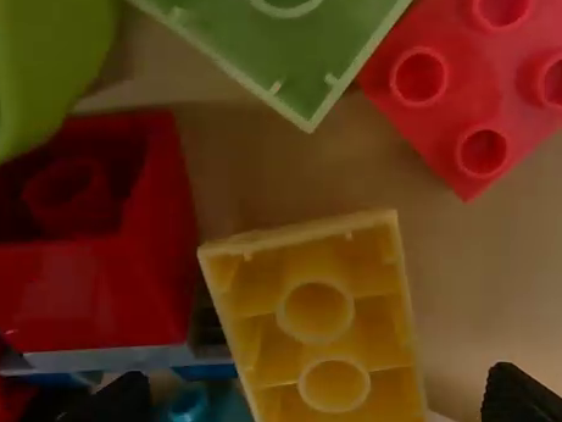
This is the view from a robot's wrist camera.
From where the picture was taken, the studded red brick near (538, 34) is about 7.3 cm away.
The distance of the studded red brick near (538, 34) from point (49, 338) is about 9.9 cm.
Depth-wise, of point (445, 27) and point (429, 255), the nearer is point (445, 27).
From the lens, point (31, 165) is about 9.2 cm away.
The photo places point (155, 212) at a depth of 8.2 cm.
